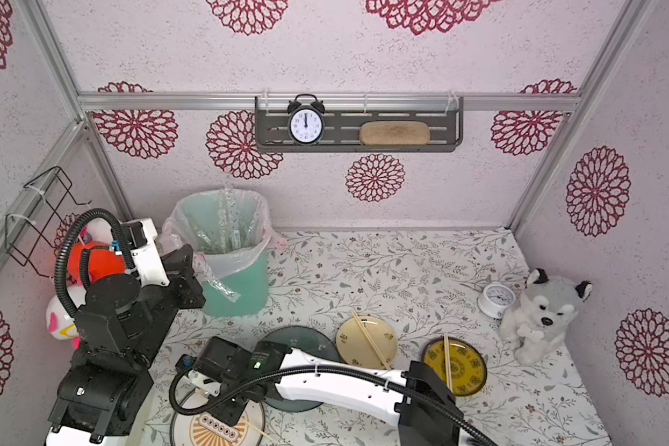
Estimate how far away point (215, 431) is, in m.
0.852
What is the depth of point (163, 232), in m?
0.898
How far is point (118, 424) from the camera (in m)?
0.436
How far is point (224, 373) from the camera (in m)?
0.620
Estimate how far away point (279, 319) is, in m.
1.037
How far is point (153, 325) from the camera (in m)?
0.501
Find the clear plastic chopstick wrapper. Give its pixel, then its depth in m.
(231, 294), 0.667 m
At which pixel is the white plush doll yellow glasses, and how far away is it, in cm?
(63, 325), 80.9 cm
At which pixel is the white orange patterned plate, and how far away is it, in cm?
(202, 440), 83.9 cm
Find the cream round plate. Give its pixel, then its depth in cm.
(353, 347), 97.1 cm
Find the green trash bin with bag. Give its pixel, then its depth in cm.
(230, 236), 93.1 cm
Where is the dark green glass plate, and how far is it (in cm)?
(307, 340), 98.7 cm
